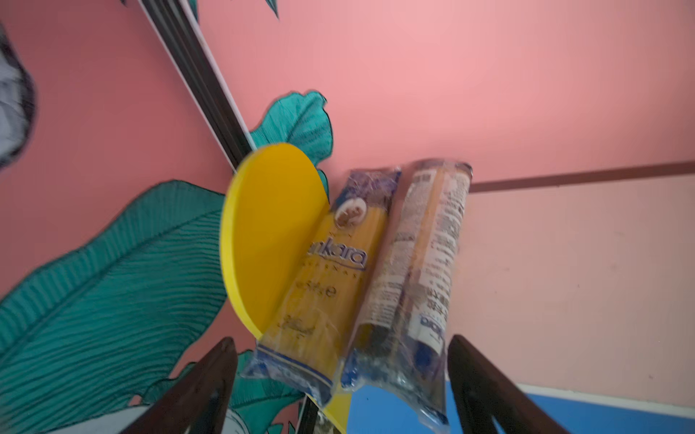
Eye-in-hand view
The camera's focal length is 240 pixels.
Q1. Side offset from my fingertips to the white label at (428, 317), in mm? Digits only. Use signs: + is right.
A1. +64

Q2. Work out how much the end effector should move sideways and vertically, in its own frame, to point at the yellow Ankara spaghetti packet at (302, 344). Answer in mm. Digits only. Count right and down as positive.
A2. -30, +84

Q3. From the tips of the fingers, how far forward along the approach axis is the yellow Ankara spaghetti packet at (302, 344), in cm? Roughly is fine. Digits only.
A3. 6

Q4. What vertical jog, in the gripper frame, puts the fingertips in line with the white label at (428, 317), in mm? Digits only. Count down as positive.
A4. +59

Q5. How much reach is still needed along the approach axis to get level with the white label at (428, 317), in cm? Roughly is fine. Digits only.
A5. 6

